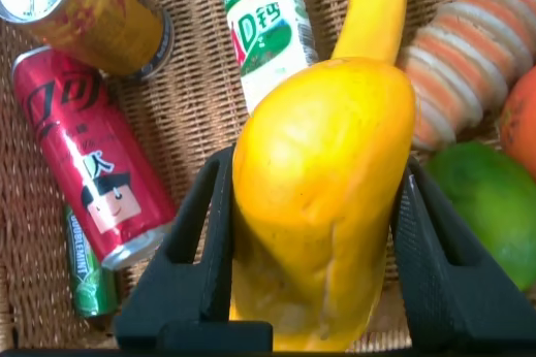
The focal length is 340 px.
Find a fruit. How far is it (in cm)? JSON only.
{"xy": [318, 192], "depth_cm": 9.7}
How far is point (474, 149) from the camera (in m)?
0.176
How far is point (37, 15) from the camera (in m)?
0.171
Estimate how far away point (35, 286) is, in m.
0.220
